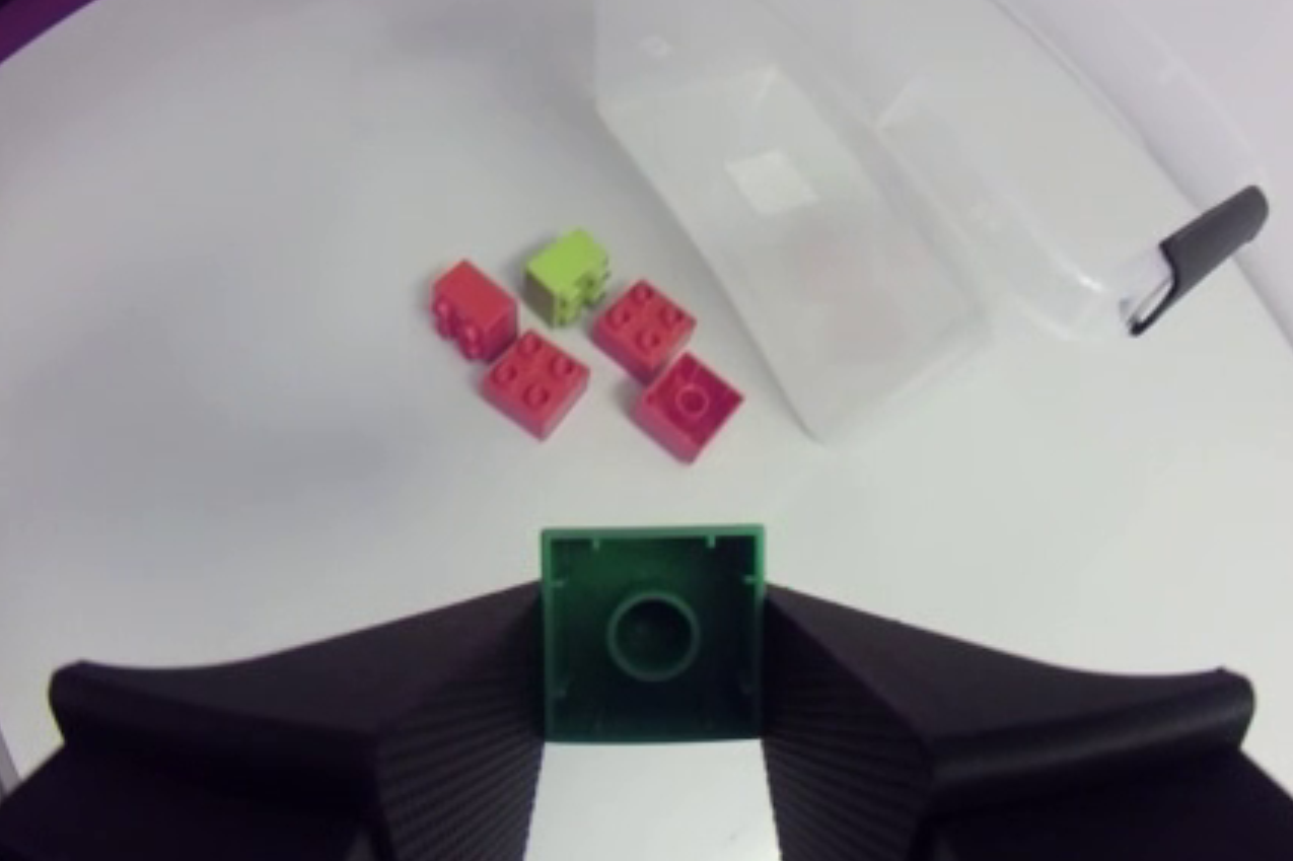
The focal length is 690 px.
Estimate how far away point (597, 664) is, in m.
0.095
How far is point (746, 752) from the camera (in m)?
0.247
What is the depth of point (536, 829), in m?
0.222
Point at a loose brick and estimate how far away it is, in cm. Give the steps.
Pixel: (543, 381)
Edges: (504, 358), (571, 410)
Span in the image = √((571 - 504)² + (410 - 358)²) = 85 px
Physical span ≈ 3.4 cm
Depth = focal length · physical span / span in the image = 690 · 3.4 / 85 = 27.6 cm
